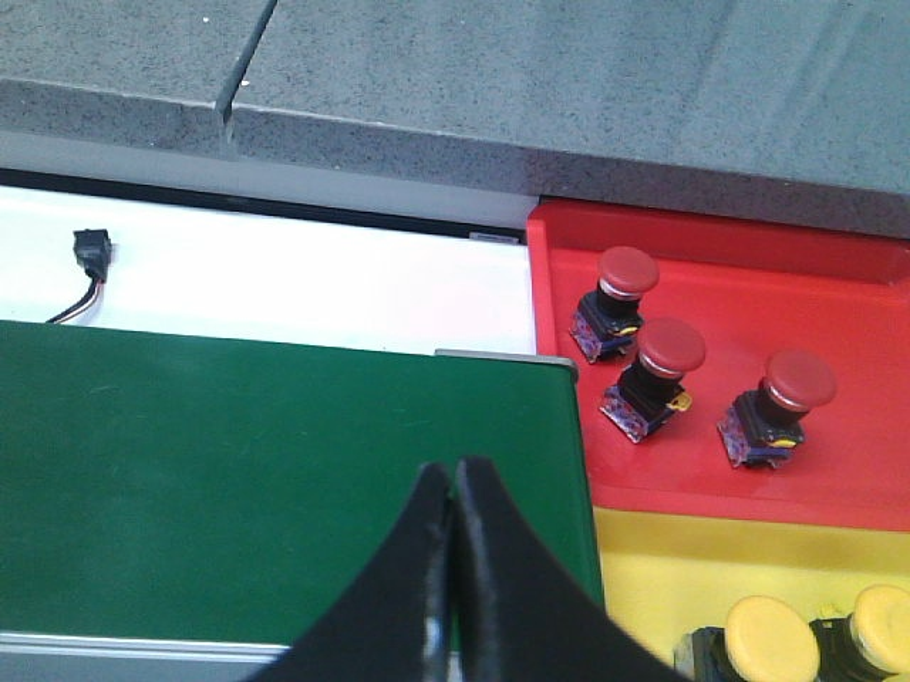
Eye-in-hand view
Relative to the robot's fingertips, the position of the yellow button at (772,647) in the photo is lower.
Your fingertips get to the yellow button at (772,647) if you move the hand 125 mm to the right, 149 mm down and 122 mm forward.
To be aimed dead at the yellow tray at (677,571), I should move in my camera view down.
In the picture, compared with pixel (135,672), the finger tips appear higher.
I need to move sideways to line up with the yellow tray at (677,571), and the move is 117 mm to the right.
